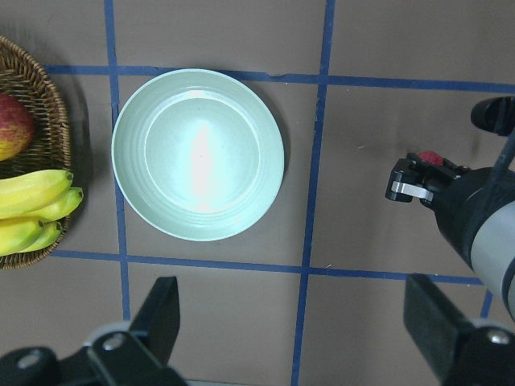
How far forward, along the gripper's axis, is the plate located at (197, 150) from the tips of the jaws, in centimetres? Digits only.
29.8
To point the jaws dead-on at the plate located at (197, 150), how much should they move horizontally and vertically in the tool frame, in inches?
left by 3.8 / up by 1.1
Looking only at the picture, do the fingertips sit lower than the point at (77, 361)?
no
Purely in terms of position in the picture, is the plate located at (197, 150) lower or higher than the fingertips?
higher
